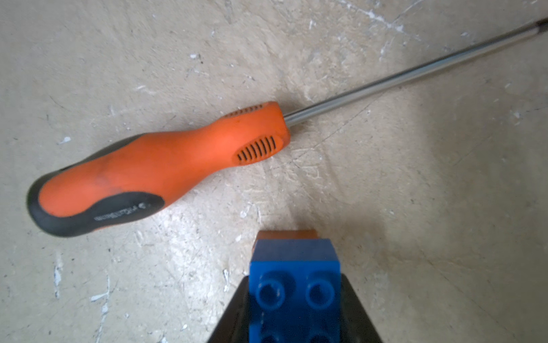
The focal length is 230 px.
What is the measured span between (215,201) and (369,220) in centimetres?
8.3

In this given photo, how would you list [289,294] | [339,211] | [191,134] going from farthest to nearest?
[339,211] > [191,134] > [289,294]

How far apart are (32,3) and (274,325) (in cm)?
17.9

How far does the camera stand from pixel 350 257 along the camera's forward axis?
0.405ft

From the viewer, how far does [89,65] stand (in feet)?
0.40

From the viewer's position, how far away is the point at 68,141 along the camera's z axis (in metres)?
0.13

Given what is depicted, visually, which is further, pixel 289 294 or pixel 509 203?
pixel 509 203

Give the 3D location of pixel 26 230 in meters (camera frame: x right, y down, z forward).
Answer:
(-0.129, 0.028, 0.132)

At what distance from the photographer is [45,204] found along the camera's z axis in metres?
0.10

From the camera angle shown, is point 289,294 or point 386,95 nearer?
point 289,294

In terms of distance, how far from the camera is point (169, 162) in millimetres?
96

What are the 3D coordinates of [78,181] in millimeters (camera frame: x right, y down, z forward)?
(-73, 3, 92)

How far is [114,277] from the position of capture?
0.13m

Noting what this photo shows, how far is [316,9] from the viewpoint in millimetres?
111

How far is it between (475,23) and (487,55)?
17 mm

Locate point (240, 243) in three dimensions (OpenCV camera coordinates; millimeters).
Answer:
(-17, 35, 126)

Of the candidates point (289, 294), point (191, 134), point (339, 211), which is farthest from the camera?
point (339, 211)

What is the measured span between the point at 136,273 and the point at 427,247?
157 mm

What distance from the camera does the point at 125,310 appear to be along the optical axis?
0.439ft

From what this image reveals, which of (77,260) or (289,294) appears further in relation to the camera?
(77,260)

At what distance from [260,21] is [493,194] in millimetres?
151

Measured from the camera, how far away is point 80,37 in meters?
0.12

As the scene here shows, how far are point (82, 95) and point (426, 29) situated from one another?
17.9cm
